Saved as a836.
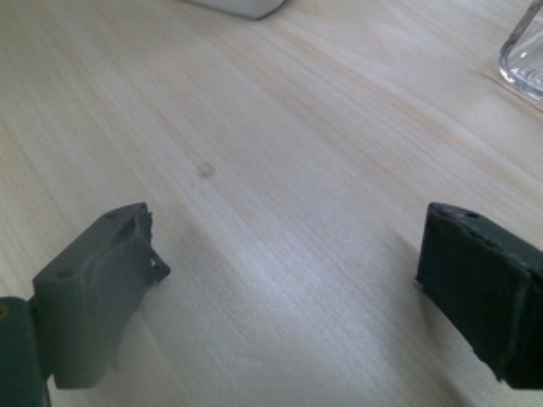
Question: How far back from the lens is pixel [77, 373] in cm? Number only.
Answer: 6.3

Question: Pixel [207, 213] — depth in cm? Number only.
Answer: 11.2

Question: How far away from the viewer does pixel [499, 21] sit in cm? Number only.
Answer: 16.3

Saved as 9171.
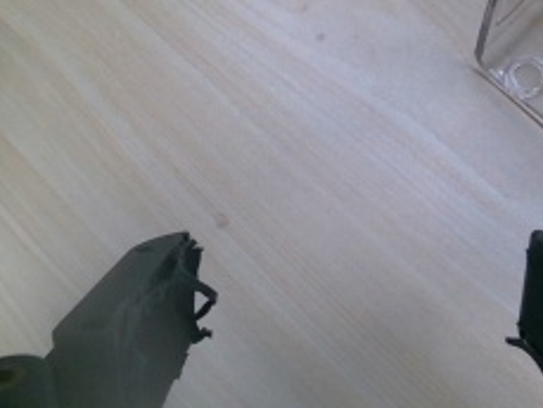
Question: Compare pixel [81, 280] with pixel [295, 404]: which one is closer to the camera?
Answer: pixel [295, 404]

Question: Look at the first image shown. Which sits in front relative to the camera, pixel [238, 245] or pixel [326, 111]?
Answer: pixel [238, 245]

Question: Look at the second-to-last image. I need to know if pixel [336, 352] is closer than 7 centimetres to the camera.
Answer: No.

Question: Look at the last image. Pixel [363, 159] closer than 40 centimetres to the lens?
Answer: Yes.

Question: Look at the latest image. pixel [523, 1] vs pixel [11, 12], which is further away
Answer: pixel [11, 12]

